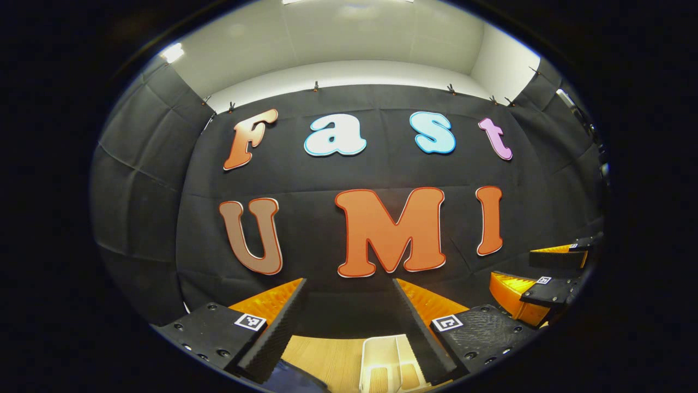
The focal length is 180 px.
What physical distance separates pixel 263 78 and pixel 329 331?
1758mm

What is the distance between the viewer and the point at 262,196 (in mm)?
578

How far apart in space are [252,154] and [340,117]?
0.411 meters

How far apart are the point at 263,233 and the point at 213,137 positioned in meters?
0.713

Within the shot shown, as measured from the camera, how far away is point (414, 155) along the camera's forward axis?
59.0 centimetres

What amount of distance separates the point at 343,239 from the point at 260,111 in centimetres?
82.2

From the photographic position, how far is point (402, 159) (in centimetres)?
59.0

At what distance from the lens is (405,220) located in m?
0.522

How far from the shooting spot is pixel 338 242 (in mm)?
528

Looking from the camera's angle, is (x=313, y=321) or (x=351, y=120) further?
(x=351, y=120)

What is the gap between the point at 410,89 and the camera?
71.8cm

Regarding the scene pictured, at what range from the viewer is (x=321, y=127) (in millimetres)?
653

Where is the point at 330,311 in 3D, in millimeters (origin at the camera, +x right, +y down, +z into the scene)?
(-65, 451, 499)

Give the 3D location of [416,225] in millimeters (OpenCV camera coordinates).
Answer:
(216, 94, 515)

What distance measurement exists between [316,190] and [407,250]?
1.220ft

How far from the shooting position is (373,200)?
1.804 feet

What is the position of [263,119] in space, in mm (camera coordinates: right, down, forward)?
(-410, -441, 689)

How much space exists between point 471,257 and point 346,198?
52.5 cm

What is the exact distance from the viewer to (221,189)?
595 mm
